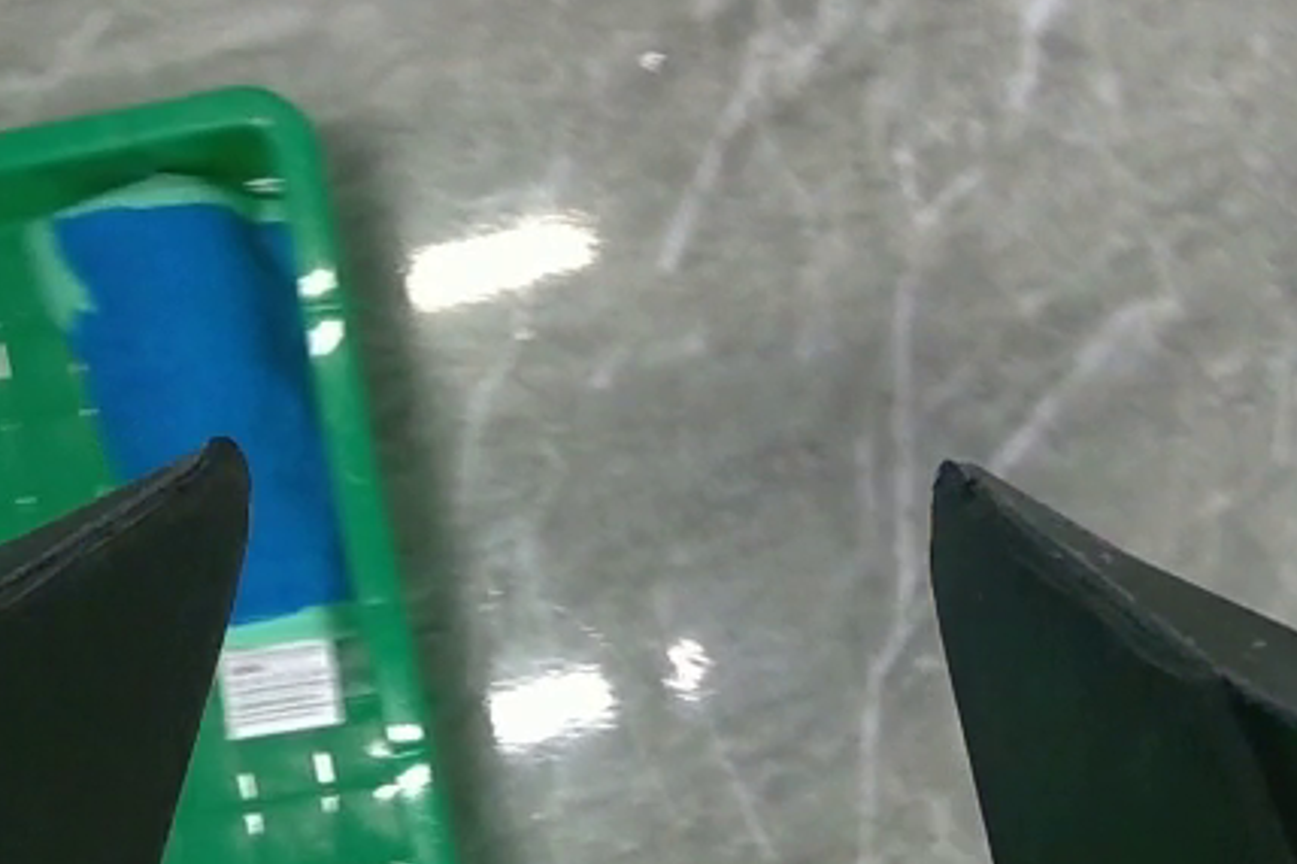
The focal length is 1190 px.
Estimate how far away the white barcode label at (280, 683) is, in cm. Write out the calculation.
True span ≈ 2.5 cm
Opposite edges: (275, 647), (287, 732)
Apparent span = √((287 - 275)² + (732 - 647)²) = 86 px
Depth = focal length · true span / apparent span = 1190 · 2.5 / 86 = 34.6 cm
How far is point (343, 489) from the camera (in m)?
0.32
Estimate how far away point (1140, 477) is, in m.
0.39
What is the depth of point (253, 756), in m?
0.38
